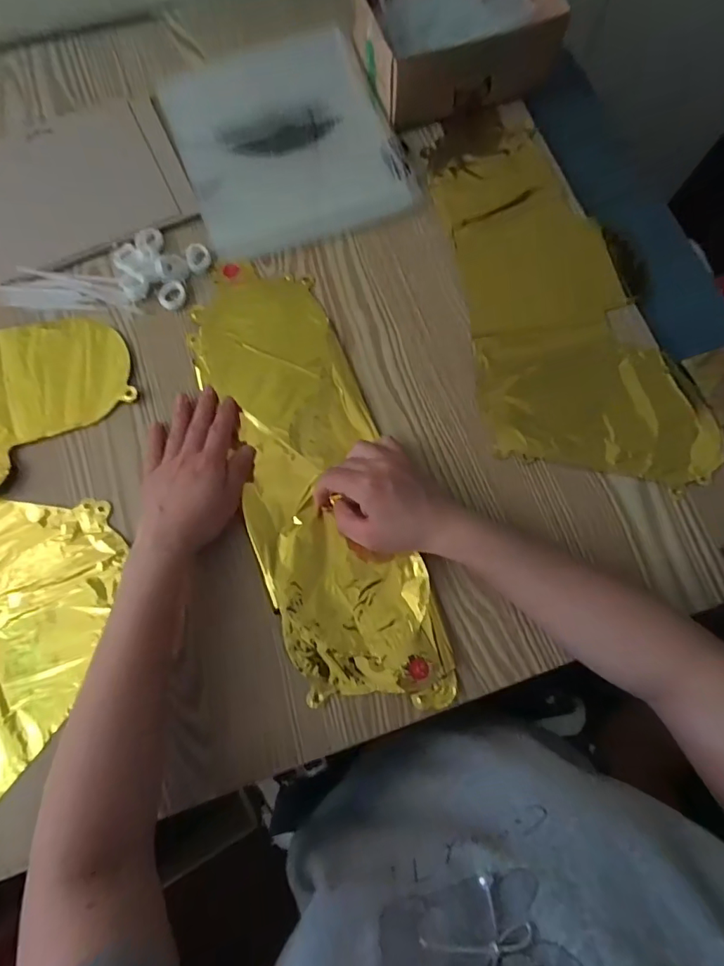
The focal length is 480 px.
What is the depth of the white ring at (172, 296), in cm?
45.7
